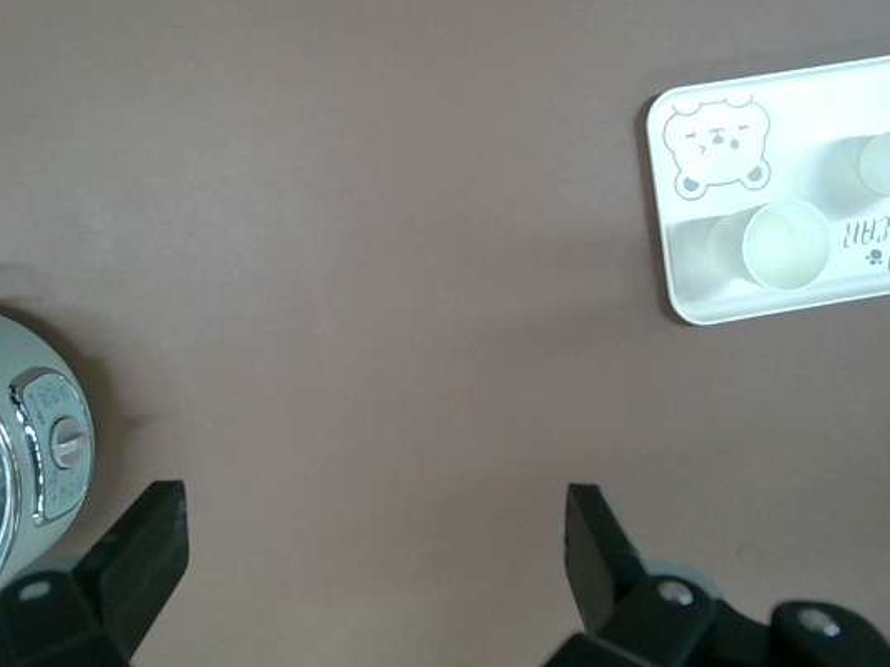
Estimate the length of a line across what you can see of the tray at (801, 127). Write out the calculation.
Real span ≈ 22.0 cm
Edges: (790, 72), (825, 302)
Span in pixels = √((825 − 790)² + (302 − 72)²) = 233 px
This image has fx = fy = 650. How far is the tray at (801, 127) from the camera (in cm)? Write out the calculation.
Distance from the camera = focal length × real span ÷ span in pixels = 650 × 22.0 ÷ 233 = 61.4 cm
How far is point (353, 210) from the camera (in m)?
0.59
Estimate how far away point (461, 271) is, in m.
0.60
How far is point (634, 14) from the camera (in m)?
0.59
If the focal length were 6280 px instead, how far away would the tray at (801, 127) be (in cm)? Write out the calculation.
Distance from the camera = focal length × real span ÷ span in pixels = 6280 × 22.0 ÷ 233 = 593.0 cm
